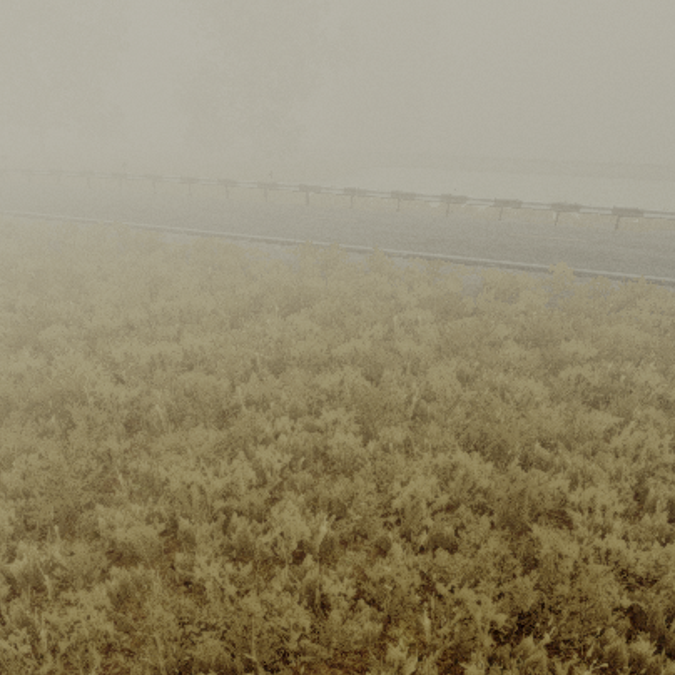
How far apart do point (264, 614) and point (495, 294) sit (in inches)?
404

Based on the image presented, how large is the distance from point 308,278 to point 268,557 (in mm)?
8697

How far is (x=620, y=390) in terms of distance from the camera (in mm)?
8379

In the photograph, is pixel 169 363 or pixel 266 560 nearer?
pixel 266 560

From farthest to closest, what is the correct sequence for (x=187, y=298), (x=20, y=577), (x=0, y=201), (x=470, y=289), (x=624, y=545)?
(x=0, y=201) → (x=470, y=289) → (x=187, y=298) → (x=624, y=545) → (x=20, y=577)

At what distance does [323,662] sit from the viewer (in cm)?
377

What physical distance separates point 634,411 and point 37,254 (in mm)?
13188

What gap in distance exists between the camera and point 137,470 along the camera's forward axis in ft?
19.1

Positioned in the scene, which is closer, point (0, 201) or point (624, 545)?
point (624, 545)

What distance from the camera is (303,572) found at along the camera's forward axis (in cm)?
432

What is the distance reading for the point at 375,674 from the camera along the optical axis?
10.8ft

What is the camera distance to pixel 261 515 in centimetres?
522

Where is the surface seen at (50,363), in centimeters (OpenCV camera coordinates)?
(-474, 44, 850)

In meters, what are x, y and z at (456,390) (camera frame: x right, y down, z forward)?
(1.57, 0.74, 7.27)

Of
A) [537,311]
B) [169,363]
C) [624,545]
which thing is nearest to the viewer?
[624,545]

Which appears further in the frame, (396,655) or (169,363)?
(169,363)
